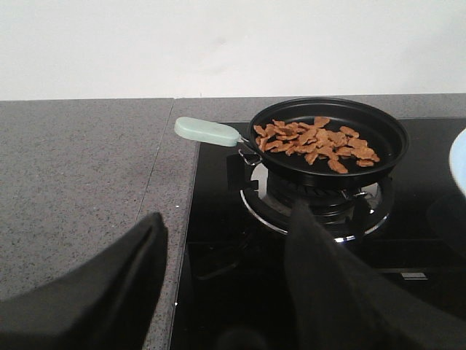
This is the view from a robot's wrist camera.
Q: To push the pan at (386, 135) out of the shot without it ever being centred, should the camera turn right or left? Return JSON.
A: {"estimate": "left"}
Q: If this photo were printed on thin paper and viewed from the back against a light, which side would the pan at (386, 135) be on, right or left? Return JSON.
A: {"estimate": "left"}
